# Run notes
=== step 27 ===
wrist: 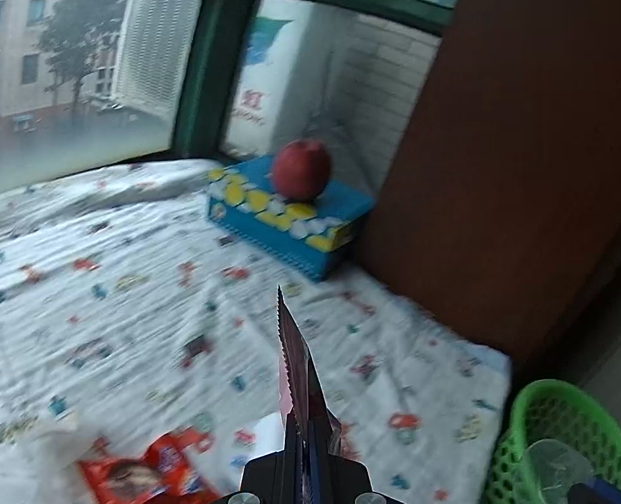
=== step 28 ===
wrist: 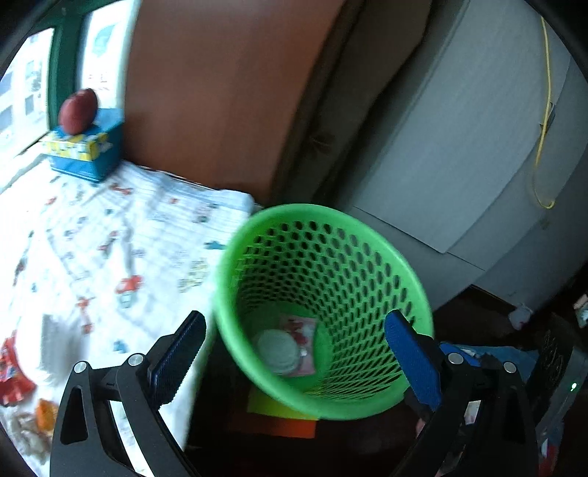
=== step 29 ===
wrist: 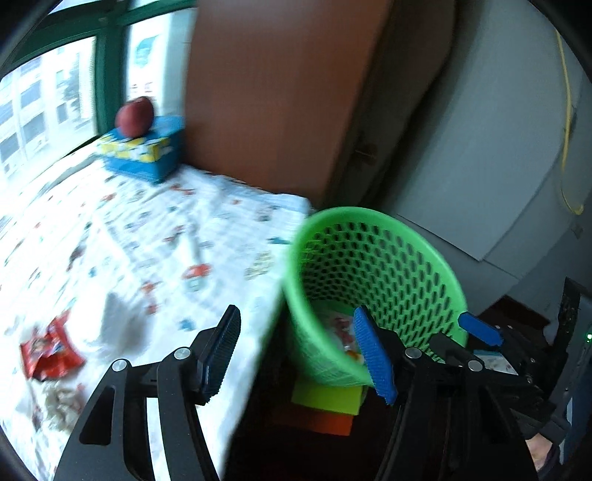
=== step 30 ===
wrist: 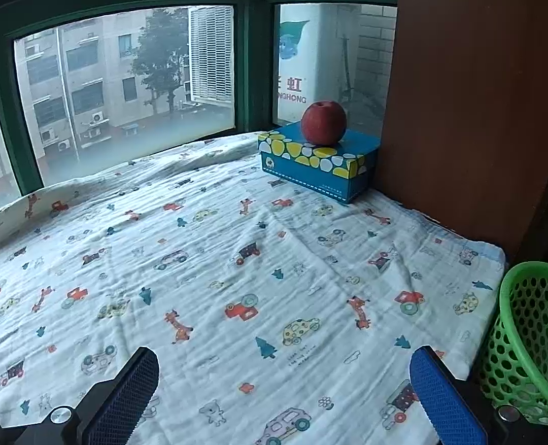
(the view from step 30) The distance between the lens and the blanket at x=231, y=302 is 36.5 centimetres.
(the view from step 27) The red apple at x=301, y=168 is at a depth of 51.4 centimetres.
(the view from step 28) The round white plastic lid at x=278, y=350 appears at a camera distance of 37.0 centimetres.
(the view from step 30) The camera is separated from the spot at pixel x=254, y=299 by 36.8 centimetres.
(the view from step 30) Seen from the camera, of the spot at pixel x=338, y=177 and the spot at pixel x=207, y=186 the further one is the spot at pixel x=207, y=186.
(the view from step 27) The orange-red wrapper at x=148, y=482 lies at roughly 22.3 centimetres from the camera.
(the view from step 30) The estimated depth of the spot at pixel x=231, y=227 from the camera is 49.7 centimetres.
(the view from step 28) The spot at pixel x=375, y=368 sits 27.3 centimetres from the camera.
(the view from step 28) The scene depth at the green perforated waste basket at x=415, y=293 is 28.1 centimetres.
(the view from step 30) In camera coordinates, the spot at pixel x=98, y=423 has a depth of 5.8 centimetres.
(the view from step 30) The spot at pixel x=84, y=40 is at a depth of 48.9 centimetres.
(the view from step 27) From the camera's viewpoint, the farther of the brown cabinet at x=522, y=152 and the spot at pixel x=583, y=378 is the spot at pixel x=583, y=378.
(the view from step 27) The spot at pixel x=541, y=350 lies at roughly 47.2 centimetres from the camera.
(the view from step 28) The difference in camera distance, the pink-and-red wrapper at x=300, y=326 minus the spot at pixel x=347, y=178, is -17.4 centimetres.
